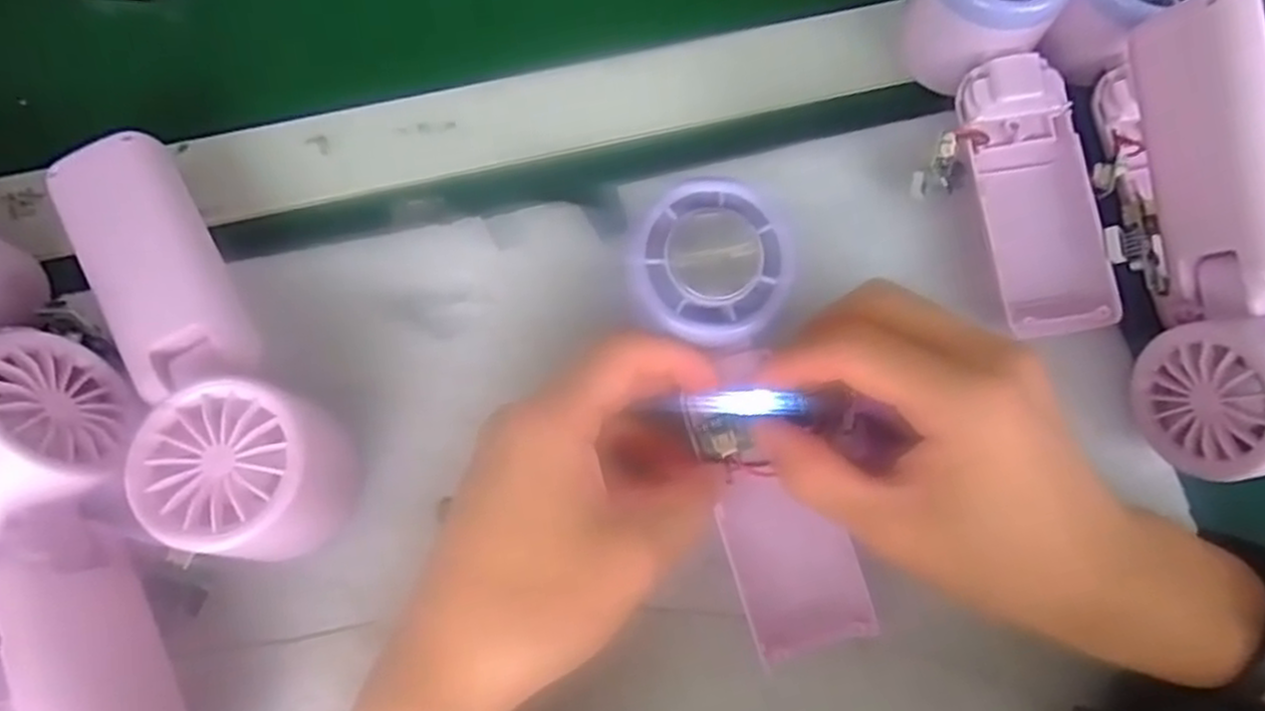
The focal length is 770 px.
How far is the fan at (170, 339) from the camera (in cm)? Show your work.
Opposite edges: (49, 168), (292, 558)
True span ≈ 16.1 cm
Apparent span = √((292 - 49)² + (558 - 168)²) = 460 px
Distance from the camera = focal length · true span / apparent span = 770 · 16.1 / 460 = 27.0 cm
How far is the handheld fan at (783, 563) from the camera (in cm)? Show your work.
Opposite edges: (688, 181), (823, 644)
True span ≈ 16.6 cm
Apparent span = √((823 - 688)² + (644 - 181)²) = 482 px
Distance from the camera = focal length · true span / apparent span = 770 · 16.6 / 482 = 26.5 cm
